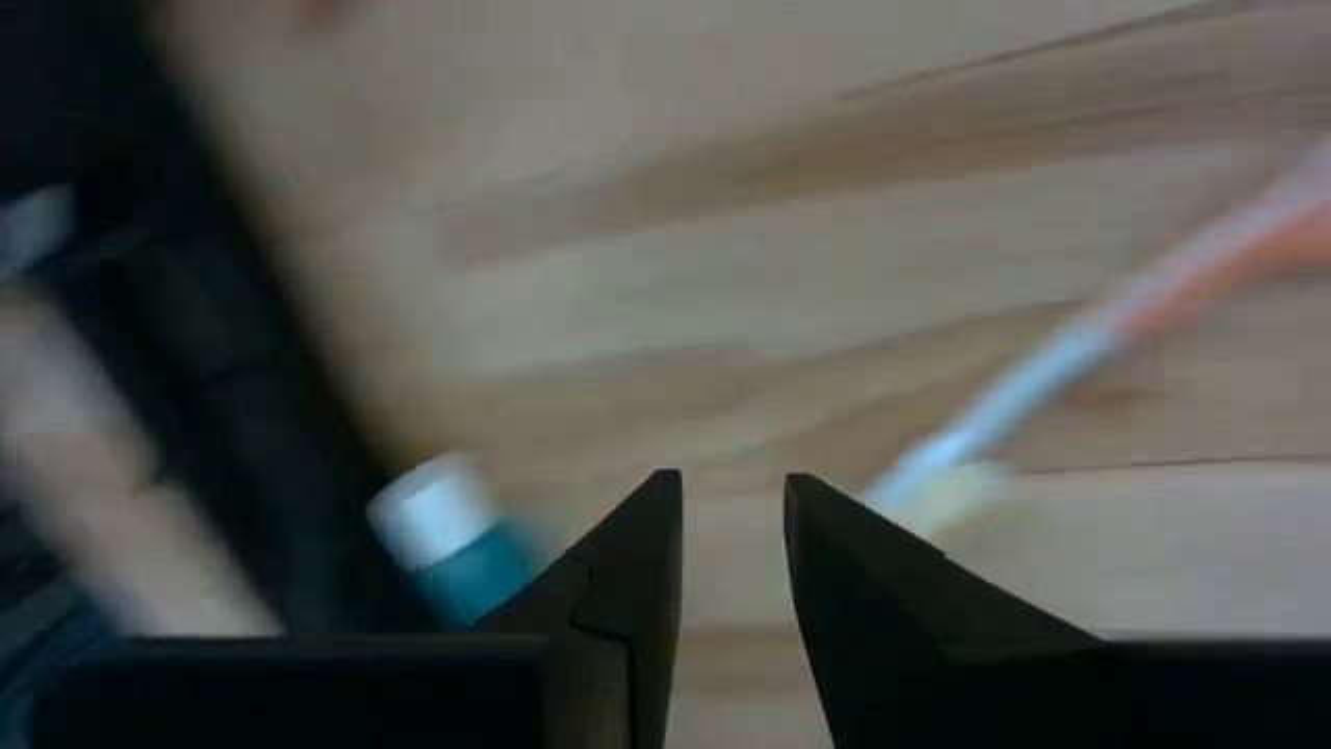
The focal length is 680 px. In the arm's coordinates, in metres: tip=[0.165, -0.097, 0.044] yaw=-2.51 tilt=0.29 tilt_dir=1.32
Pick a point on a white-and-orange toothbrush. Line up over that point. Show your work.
White-and-orange toothbrush: pixel (1269, 238)
Going straight down, the gripper lands at: (767, 357)
Error right in the image: about 0.083 m
Error up in the image: about 0.036 m
Image right, in the arm's axes = (cos(yaw), sin(yaw)) = (cos(-2.51), sin(-2.51)) = (-0.807, -0.590)
Image up, in the arm's axes = (-sin(yaw), cos(yaw)) = (0.590, -0.807)
Move = error right * image right + error up * image up = 0.083 * (-0.807, -0.590) + 0.036 * (0.590, -0.807) = (-0.046, -0.078) m
New position = tip + move = (0.165, -0.097) + (-0.046, -0.078) = (0.119, -0.175) m
Length of the move = sqrt((-0.046)^2 + (-0.078)^2) = 0.091 m
Lined up before moving (within 0.02 m)? 0.091 >= 0.02, so no
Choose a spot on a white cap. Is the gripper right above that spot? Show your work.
White cap: pixel (431, 512)
Going straight down, the gripper lands at: (767, 357)
Error right in the image: about -0.084 m
Error up in the image: about -0.050 m
Image right, in the arm's axes = (cos(yaw), sin(yaw)) = (cos(-2.51), sin(-2.51)) = (-0.807, -0.590)
Image up, in the arm's axes = (-sin(yaw), cos(yaw)) = (0.590, -0.807)
Move = error right * image right + error up * image up = -0.084 * (-0.807, -0.590) + (-0.050) * (0.590, -0.807) = (0.038, 0.090) m
New position = tip + move = (0.165, -0.097) + (0.038, 0.090) = (0.203, -0.007) m
Length of the move = sqrt(0.038^2 + 0.090^2) = 0.098 m
Lined up (within 0.02 m)? 0.098 >= 0.02, so no
